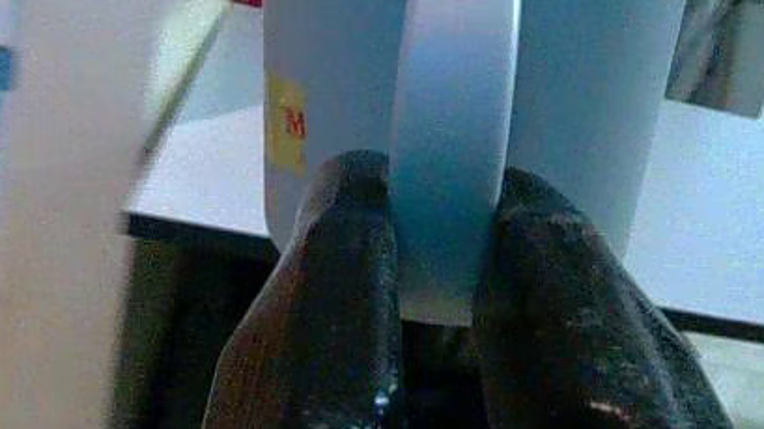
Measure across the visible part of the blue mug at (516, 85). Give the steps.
Actual size: about 6.7 cm
Opposite edges: (267, 71), (662, 94)
Apparent size = sqrt((662 - 267)^2 + (94 - 71)^2) = 396 px
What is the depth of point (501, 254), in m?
0.079
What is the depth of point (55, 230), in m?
0.528
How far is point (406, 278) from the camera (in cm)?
8.7
